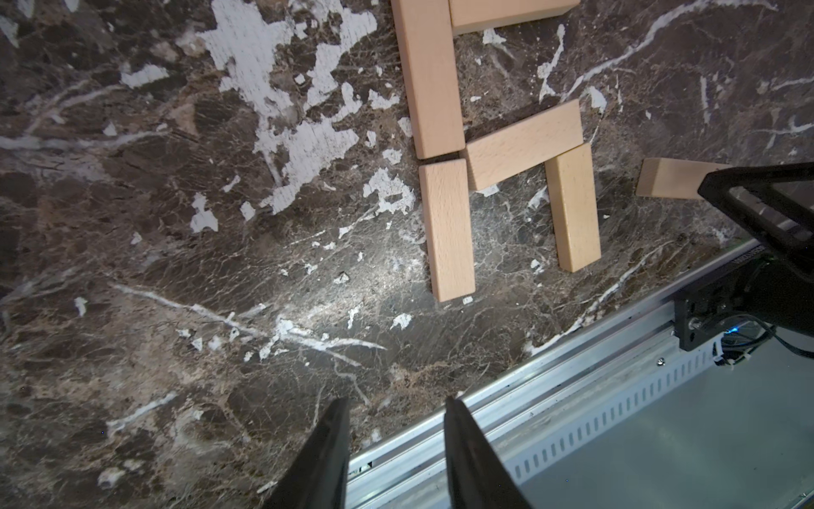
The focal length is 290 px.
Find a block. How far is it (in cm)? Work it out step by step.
Pixel: (501, 154)
Opposite edges: (515, 123), (533, 165)
Span in pixels = √((533 − 515)² + (165 − 123)²) = 46 px
Real span ≈ 3.0 cm
Depth = focal length × real span / span in pixels = 290 × 3.0 / 46 = 18.9 cm
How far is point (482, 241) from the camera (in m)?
0.22
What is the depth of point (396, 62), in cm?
17.2
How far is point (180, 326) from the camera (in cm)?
17.5
